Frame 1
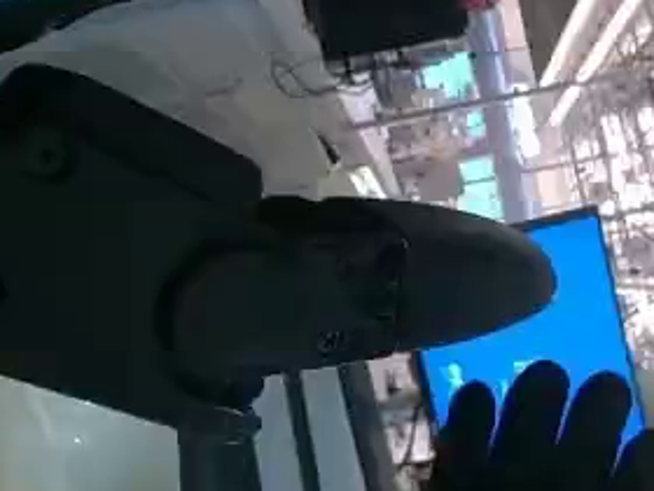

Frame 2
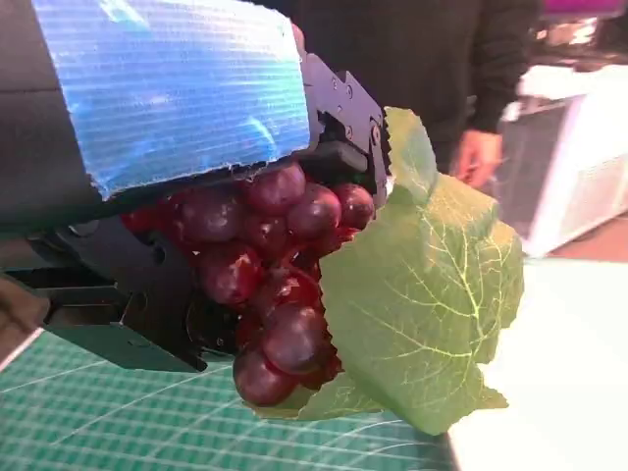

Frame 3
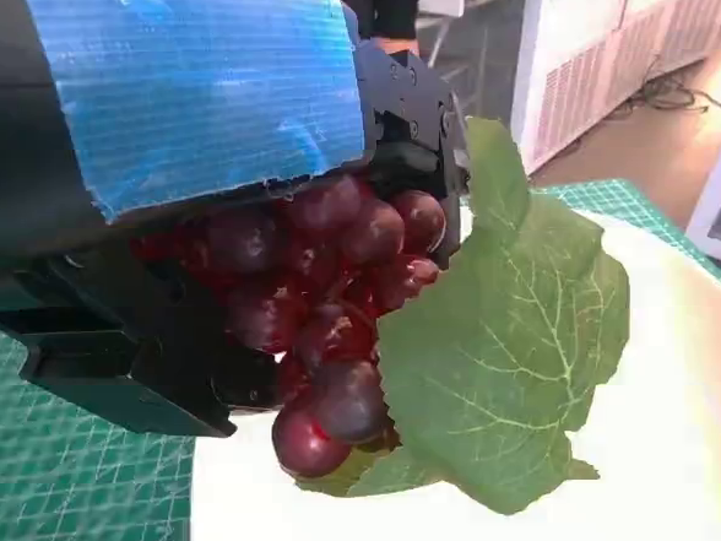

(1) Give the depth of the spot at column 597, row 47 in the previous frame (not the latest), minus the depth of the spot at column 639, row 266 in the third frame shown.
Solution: 1.47 m
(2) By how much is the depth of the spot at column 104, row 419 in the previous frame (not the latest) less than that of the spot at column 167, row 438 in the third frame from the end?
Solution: 0.29 m
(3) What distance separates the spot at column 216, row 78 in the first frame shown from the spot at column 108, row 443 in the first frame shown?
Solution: 1.97 m
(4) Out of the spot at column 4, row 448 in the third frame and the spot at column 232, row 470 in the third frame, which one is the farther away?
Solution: the spot at column 4, row 448 in the third frame
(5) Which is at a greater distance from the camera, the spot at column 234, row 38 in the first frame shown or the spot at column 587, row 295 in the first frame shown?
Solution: the spot at column 234, row 38 in the first frame shown
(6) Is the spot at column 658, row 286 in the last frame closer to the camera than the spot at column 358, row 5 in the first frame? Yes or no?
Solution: yes
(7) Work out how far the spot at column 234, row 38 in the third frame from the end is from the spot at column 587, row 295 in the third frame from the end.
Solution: 1.06 m
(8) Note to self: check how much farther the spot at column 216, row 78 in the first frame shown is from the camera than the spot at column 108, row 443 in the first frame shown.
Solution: 1.89 m
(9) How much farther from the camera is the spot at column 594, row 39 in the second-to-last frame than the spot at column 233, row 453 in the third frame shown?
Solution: 1.54 m
